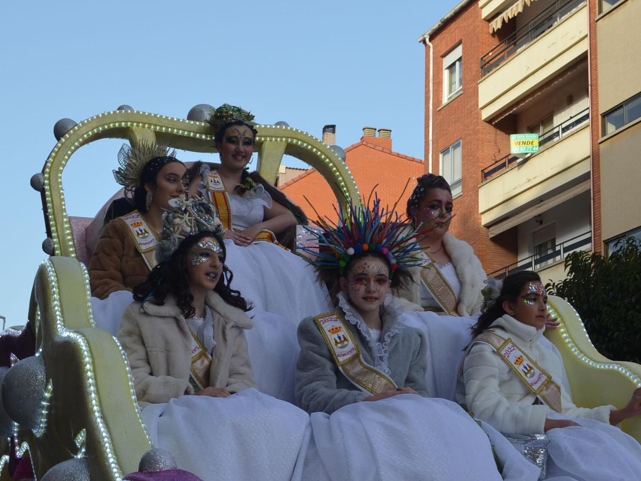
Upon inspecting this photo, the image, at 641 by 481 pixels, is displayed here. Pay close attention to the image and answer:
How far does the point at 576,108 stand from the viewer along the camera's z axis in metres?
26.1

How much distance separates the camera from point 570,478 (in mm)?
4519

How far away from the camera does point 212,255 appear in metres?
5.40

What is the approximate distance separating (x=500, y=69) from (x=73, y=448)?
25.1 metres

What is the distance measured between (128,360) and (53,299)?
55 cm

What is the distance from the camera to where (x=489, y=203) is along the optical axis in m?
28.1

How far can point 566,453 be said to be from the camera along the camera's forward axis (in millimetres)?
4742

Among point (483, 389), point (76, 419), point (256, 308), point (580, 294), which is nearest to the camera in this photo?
point (76, 419)

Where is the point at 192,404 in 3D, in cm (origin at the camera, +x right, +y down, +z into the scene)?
(-53, 68, 450)

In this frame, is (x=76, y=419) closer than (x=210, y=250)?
Yes

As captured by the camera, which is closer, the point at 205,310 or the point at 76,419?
the point at 76,419

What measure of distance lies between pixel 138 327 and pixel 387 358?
49.0 inches

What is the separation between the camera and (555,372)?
18.9 ft

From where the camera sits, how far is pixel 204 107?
7.67m

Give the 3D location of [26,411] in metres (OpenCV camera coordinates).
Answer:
(-1.25, 0.73, 4.65)

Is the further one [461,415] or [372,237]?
[372,237]

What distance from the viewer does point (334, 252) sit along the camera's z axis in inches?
224

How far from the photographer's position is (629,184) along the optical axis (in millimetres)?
22644

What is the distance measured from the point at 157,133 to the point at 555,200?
63.7 ft

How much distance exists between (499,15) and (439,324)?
2389cm

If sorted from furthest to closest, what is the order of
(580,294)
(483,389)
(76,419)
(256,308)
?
(580,294)
(256,308)
(483,389)
(76,419)

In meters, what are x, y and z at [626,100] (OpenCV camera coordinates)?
(6.60, -3.02, 23.23)

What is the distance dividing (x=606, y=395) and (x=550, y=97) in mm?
22373
